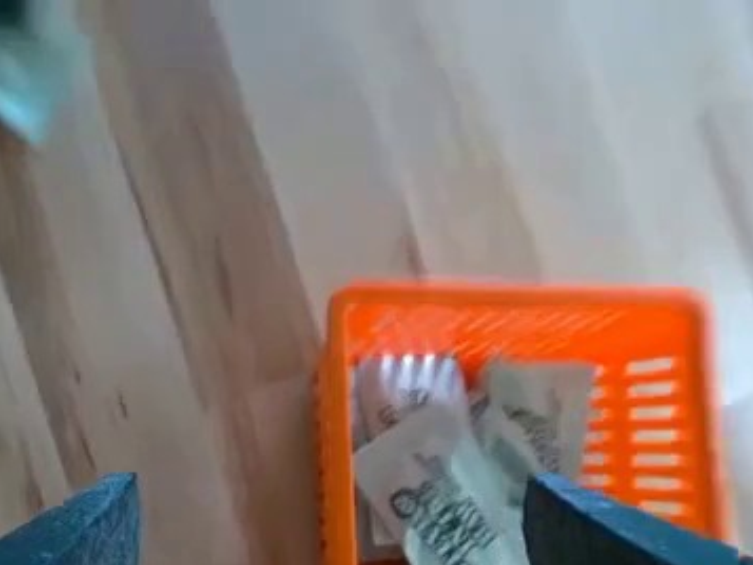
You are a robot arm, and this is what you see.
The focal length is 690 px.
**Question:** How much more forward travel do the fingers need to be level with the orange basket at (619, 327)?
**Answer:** 10.2 centimetres

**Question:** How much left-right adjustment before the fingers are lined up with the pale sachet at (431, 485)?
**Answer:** right 3.4 centimetres

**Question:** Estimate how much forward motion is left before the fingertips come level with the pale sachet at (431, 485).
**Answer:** 7.9 centimetres

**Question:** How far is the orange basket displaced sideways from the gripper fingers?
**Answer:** right 9.2 centimetres

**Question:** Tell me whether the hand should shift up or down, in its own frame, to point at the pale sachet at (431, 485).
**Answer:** down

